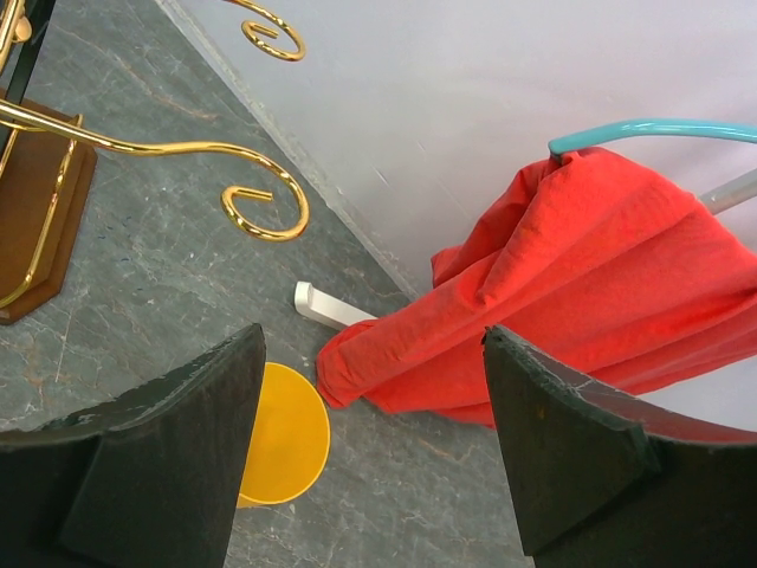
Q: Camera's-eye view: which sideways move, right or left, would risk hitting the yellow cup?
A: left
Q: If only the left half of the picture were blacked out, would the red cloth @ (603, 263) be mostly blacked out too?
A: no
